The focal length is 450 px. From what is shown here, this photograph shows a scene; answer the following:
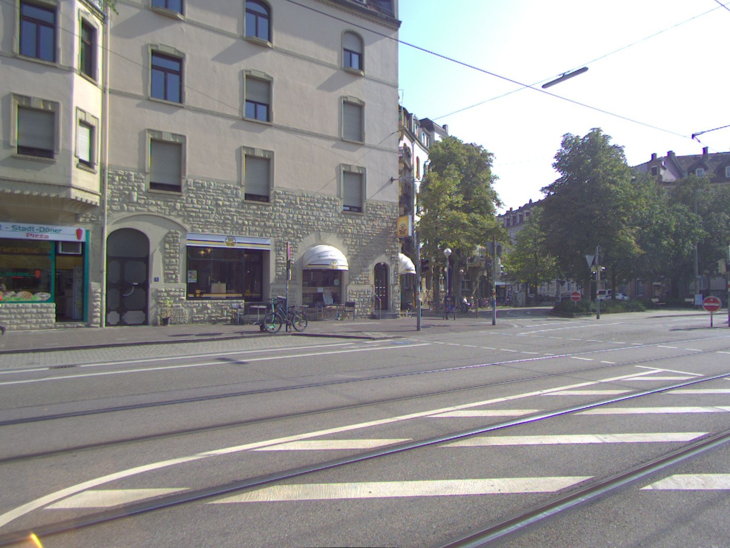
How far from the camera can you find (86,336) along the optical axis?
13.0 metres

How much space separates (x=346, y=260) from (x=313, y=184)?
3.91 metres

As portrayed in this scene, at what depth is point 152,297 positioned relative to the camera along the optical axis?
1721 cm

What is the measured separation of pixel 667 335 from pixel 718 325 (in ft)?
19.4

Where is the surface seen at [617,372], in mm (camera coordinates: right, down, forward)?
(4301, 1618, 7758)

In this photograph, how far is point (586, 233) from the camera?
35068 millimetres

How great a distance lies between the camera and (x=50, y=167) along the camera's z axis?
47.8 feet

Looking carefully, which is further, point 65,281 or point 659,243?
point 659,243

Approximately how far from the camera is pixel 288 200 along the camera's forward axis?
20.6 m

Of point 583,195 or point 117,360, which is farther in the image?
point 583,195

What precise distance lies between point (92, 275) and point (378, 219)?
1320 centimetres

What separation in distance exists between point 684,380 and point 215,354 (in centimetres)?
976

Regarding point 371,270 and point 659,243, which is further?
point 659,243

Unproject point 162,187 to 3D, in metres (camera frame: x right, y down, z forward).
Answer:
(-7.98, -3.25, 17.51)

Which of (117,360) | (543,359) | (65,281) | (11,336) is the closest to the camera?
(543,359)

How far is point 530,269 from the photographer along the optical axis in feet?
176

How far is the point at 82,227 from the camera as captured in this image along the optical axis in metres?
15.9

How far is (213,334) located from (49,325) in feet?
19.5

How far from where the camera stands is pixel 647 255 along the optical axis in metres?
37.7

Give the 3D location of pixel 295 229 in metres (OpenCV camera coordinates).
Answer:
(-3.24, -1.97, 20.79)

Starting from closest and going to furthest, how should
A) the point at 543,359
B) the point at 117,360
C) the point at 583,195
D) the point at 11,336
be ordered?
the point at 543,359
the point at 117,360
the point at 11,336
the point at 583,195

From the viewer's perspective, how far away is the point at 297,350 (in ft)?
37.2

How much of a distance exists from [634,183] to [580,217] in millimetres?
10328
